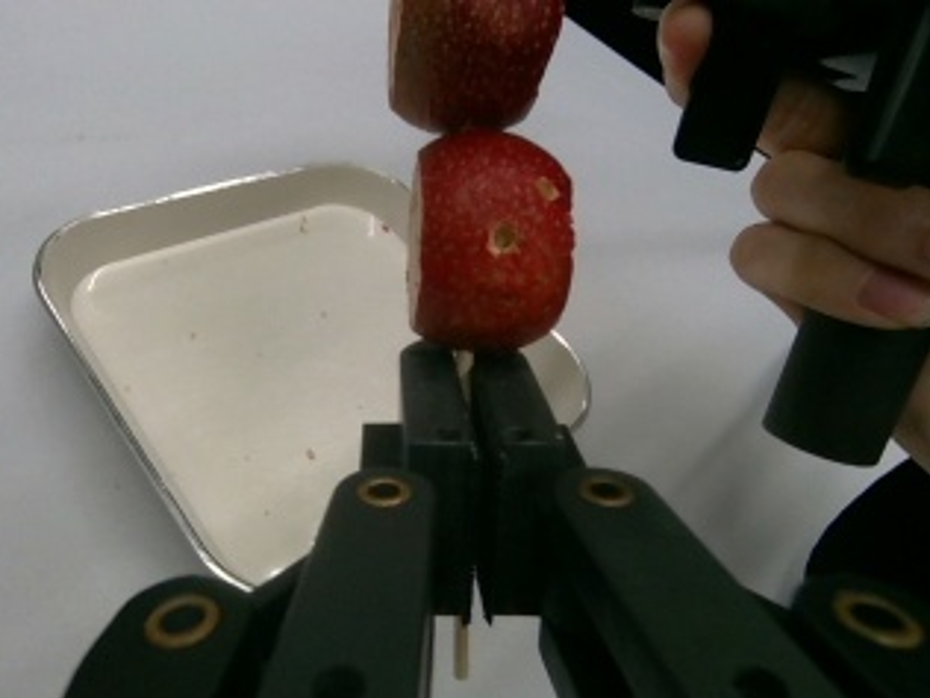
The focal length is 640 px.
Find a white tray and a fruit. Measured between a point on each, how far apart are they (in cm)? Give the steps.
White tray: at (219, 290), depth ≈ 22.9 cm
Fruit: at (492, 187), depth ≈ 9.0 cm
Gap in the image plane ≈ 7.5 cm
Depth gap = 22.9 − 9.0 = 13.9 cm
Straight-line distance = √(gap in the image plane² + depth gap²) = √(7.5² + 13.9²) = 15.8 cm
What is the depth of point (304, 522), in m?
0.18
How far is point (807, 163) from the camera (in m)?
0.14
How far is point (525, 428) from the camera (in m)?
0.08
